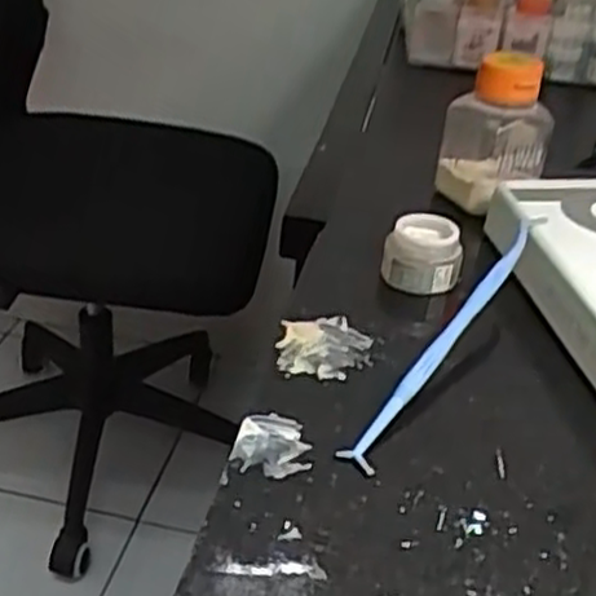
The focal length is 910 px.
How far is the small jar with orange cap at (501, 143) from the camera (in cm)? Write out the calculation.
Edges: (510, 50), (482, 216)
Real span: about 8.2 cm
Apparent span = sqrt((510 - 482)^2 + (216 - 50)^2) = 168 px
Distance from the camera = focal length * real span / apparent span = 910 * 8.2 / 168 = 44.4 cm
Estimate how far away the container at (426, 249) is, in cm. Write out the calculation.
Edges: (421, 212), (421, 296)
Real span: about 3.6 cm
Apparent span = 296 - 212 = 84 px
Distance from the camera = focal length * real span / apparent span = 910 * 3.6 / 84 = 39.0 cm
